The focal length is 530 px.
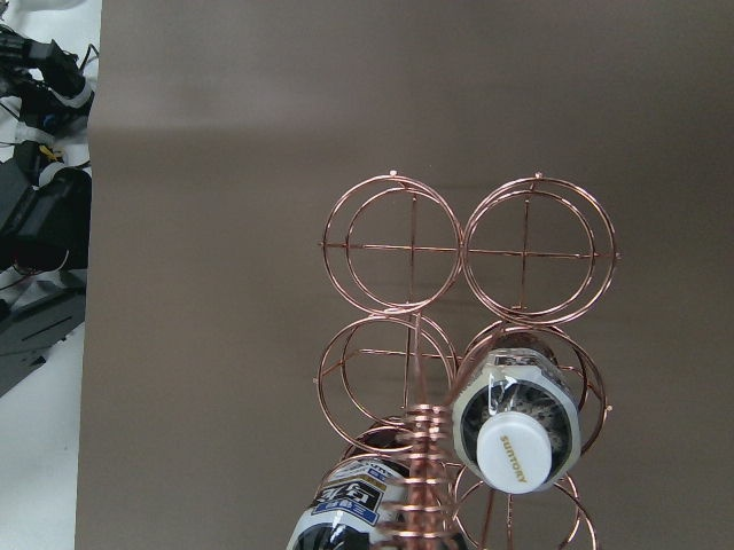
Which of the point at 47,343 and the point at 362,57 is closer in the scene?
the point at 362,57

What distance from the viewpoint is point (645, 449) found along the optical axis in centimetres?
48.1

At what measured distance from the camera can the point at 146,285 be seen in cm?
54.4

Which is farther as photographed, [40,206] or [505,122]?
[40,206]

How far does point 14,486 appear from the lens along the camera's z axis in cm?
67.8

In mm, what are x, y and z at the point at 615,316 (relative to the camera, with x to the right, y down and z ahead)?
(225, 35, 485)

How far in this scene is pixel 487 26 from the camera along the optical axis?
1.639ft

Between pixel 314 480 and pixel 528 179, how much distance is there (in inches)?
13.87

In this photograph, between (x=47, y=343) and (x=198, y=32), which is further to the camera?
(x=47, y=343)

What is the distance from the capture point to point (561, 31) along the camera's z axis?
0.491 meters

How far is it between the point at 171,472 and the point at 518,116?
1.605 ft

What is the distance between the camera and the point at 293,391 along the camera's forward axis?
1.723 ft

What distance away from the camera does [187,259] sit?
0.539 meters

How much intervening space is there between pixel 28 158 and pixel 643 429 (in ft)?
2.370

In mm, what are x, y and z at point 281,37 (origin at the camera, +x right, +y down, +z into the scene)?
(-85, -237, 525)

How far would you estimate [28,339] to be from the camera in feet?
1.865

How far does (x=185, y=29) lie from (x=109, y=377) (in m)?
0.364

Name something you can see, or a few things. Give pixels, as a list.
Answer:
- rings (400, 241)
